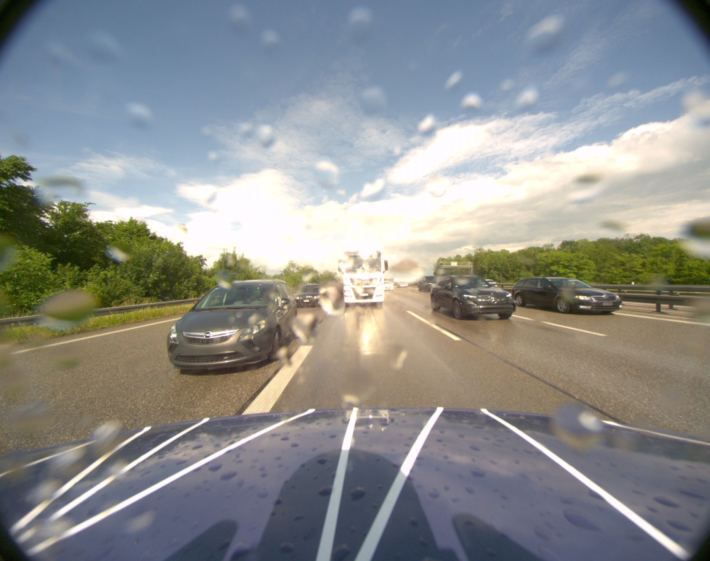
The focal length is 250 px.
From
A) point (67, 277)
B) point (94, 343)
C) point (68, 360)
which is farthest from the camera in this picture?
point (67, 277)

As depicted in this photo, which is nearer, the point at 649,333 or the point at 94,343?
the point at 649,333

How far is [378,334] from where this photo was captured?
25.3 ft

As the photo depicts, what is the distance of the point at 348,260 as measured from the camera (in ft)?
49.0

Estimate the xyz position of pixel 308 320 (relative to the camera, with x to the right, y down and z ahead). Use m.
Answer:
(-2.04, 1.60, 10.59)

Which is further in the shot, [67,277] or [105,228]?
[105,228]

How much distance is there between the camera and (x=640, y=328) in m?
7.31

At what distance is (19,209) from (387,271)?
62.8 ft

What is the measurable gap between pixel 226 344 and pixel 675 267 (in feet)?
217

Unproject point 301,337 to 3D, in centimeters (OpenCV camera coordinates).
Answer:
(-165, 164, 751)

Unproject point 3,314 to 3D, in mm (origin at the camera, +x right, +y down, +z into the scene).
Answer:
(-12766, 1136, 9024)

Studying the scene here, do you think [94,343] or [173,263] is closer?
[94,343]

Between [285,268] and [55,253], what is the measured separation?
60417 mm

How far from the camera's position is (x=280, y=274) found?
51714 millimetres

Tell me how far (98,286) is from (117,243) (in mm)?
11667

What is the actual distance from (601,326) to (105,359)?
1366cm

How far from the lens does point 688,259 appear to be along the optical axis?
130 feet

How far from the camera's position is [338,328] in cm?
889

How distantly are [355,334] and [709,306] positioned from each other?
1106 cm

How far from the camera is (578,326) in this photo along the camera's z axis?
796cm

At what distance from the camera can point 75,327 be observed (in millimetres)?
9066

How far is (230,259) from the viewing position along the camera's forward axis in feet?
93.5

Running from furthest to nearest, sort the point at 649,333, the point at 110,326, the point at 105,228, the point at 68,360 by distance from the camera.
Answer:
the point at 105,228 → the point at 110,326 → the point at 649,333 → the point at 68,360
